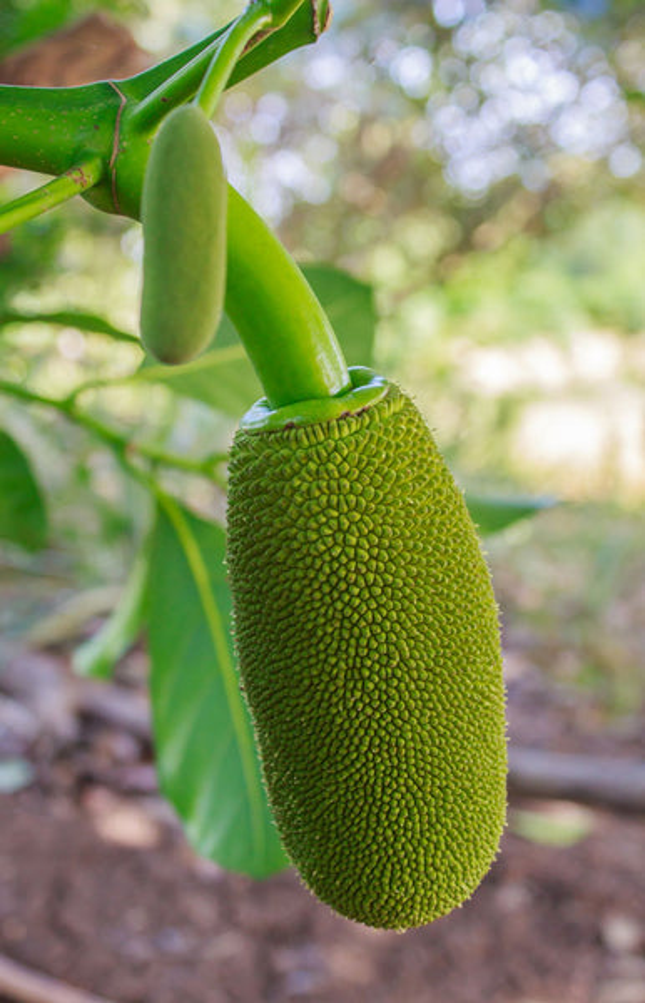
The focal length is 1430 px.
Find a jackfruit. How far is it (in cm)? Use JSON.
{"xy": [368, 661], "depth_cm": 36.6}
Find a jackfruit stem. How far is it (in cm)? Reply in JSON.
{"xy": [279, 315], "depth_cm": 35.4}
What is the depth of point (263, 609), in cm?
36.8
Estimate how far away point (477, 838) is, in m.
0.389
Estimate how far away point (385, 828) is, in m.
0.378
